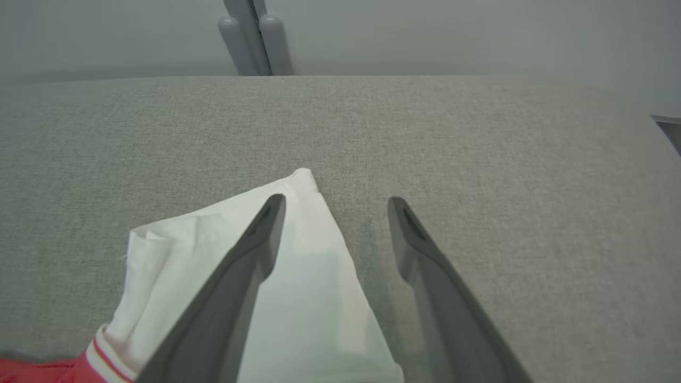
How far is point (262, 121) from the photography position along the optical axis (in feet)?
0.642

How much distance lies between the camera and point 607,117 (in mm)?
203

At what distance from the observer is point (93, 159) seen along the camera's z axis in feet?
0.588

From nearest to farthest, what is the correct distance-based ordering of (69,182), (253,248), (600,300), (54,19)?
(253,248)
(600,300)
(69,182)
(54,19)

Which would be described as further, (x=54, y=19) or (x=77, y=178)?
(x=54, y=19)

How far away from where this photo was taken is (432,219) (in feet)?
0.527

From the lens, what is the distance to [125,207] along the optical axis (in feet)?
0.530

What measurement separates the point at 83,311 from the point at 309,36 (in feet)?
1.511

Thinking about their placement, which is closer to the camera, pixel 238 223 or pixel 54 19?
pixel 238 223

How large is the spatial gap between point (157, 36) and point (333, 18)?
0.308m

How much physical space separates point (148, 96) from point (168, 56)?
1.156 ft

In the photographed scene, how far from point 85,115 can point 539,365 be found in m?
0.353

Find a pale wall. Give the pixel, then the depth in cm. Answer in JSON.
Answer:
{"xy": [425, 32], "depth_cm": 42.7}

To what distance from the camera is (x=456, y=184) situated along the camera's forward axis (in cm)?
17.2

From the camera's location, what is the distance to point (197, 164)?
6.96 inches

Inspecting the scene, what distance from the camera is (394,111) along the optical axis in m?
0.202

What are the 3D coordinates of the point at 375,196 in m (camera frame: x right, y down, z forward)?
(0.023, 0.006, 0.167)

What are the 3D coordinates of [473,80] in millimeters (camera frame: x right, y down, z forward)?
(116, -93, 223)
